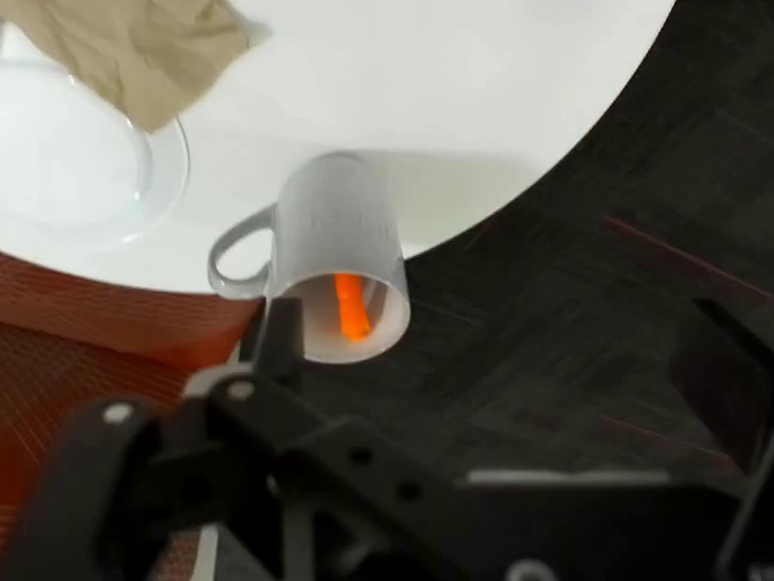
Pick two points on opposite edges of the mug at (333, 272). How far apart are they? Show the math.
True size: about 12.3 cm
Edge pixels: (274, 205), (395, 342)
Size in the image = sqrt((395 - 274)^2 + (342 - 205)^2) = 183 px
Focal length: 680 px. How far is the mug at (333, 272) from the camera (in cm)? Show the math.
Distance = focal length * true size / size in the image = 680 * 12.3 / 183 = 45.7 cm
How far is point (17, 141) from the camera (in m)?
0.455
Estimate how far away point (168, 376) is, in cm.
106.6
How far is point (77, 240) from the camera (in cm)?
52.3
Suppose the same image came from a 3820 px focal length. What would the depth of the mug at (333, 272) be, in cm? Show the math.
Distance = focal length * true size / size in the image = 3820 * 12.3 / 183 = 256.8 cm
